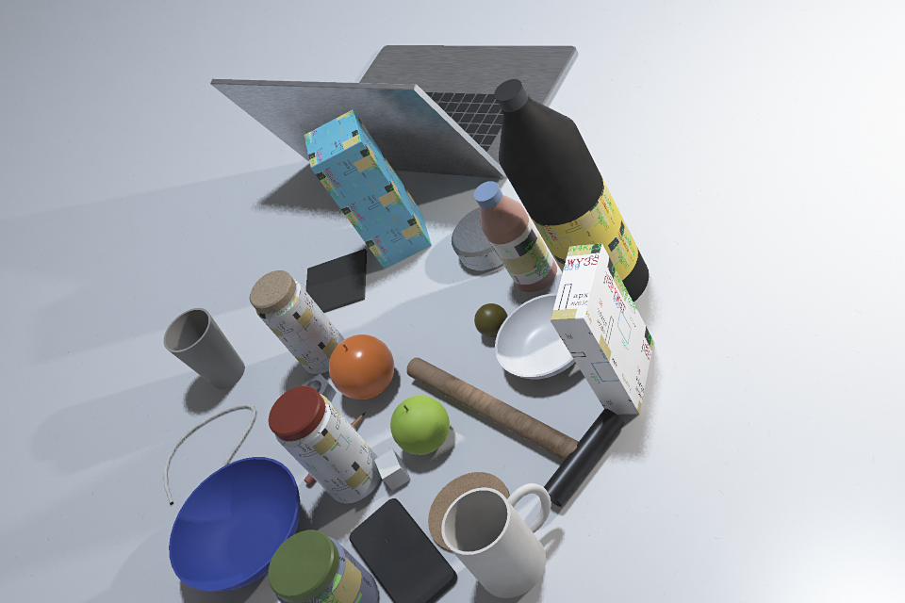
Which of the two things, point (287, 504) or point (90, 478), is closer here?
point (287, 504)

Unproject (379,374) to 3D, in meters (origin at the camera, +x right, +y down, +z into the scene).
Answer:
(-0.085, 0.085, 1.468)

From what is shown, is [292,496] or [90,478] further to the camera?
[90,478]

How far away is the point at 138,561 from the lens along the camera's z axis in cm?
151.0

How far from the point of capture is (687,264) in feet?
4.686

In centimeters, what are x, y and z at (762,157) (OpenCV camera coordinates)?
(36.3, -16.9, 148.1)

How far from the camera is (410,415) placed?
1383 mm

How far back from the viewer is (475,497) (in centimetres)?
124.5

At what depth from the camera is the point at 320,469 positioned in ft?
4.478

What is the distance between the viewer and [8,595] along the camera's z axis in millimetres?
1568

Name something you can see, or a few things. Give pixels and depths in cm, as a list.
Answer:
- tile (337, 281): 166.4 cm
- phone (403, 556): 133.5 cm

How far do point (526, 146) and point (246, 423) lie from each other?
1.804 ft

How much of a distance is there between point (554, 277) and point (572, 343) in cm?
26.3

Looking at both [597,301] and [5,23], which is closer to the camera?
[597,301]

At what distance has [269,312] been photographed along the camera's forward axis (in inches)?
58.45

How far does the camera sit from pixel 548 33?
1.814 m

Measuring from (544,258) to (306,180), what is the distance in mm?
500

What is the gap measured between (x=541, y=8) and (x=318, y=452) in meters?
0.833
